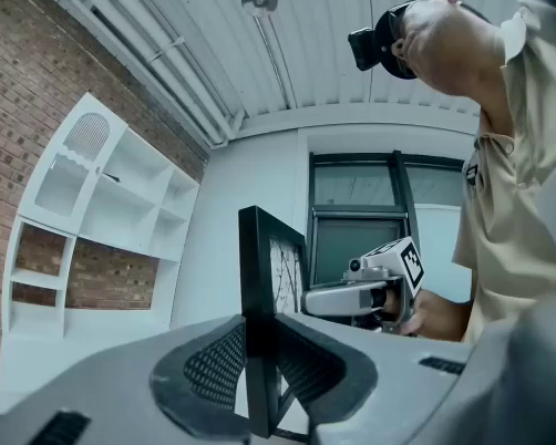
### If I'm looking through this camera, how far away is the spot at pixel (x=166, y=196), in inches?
The depth is 47.8 in.

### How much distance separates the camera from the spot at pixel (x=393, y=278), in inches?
Around 7.2 in.

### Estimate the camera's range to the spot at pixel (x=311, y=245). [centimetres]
The spot at pixel (x=311, y=245) sits about 148.7 cm away.

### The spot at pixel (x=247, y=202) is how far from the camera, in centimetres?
About 150.3 cm.

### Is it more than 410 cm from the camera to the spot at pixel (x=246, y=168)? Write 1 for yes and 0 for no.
0

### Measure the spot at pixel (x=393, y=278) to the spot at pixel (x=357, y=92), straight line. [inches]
Straight line: 75.5 in.

